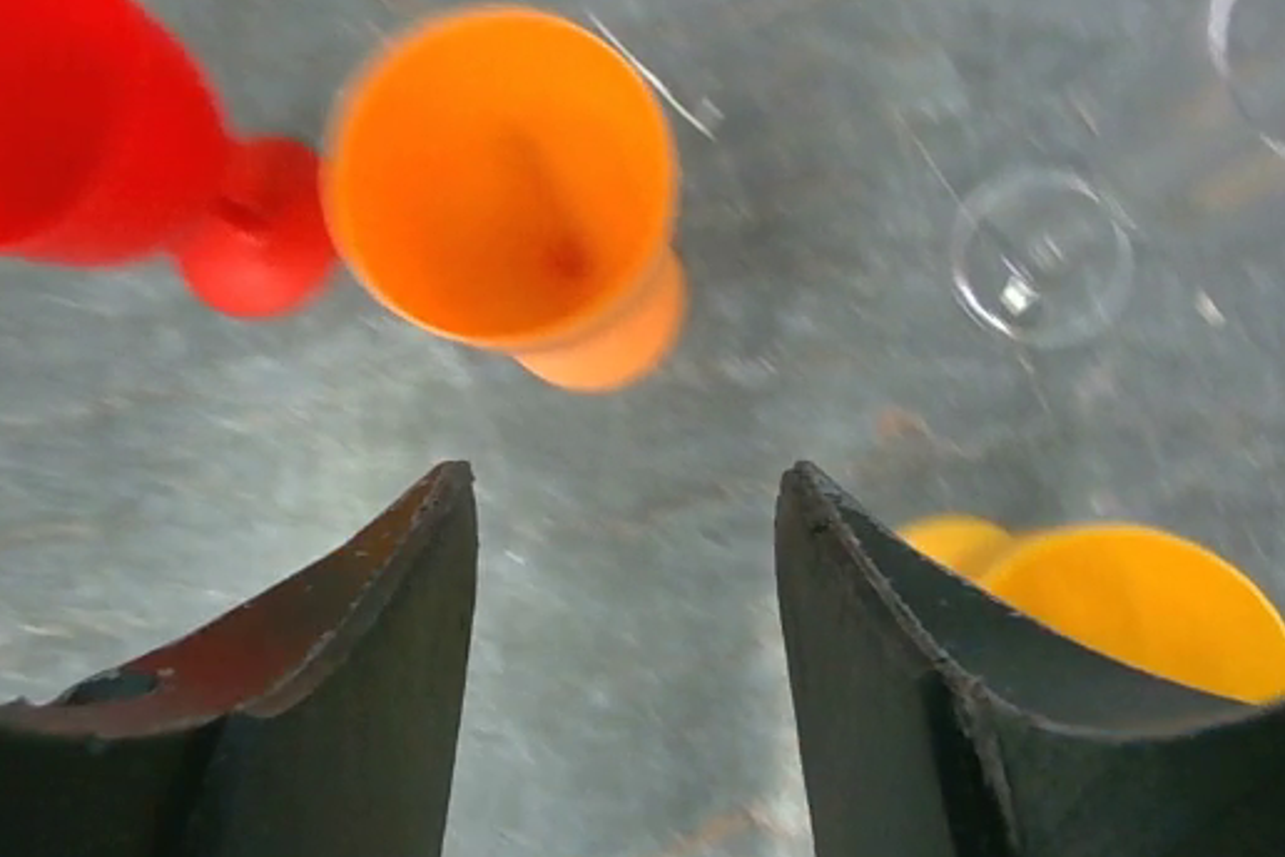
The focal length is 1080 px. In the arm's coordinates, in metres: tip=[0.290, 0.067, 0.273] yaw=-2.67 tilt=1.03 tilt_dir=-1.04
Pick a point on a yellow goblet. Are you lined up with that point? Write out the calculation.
Yellow goblet: pixel (1144, 619)
Going straight down, the gripper lands at: (701, 503)
Offset right in the image ≈ 0.105 m
Offset up in the image ≈ -0.029 m
Image right, in the arm's axes = (cos(yaw), sin(yaw)) = (cos(-2.67), sin(-2.67)) = (-0.891, -0.454)
Image up, in the arm's axes = (-sin(yaw), cos(yaw)) = (0.454, -0.891)
Move = offset right · image right + offset up · image up = 0.105 · (-0.891, -0.454) + (-0.029) · (0.454, -0.891) = (-0.107, -0.022) m
Goal = tip + move = (0.290, 0.067) + (-0.107, -0.022) = (0.183, 0.045) m
Distance to move = √((-0.107)² + (-0.022)²) = 0.109 m
Lined up (within 0.02 m)? 0.109 ≥ 0.02, so no
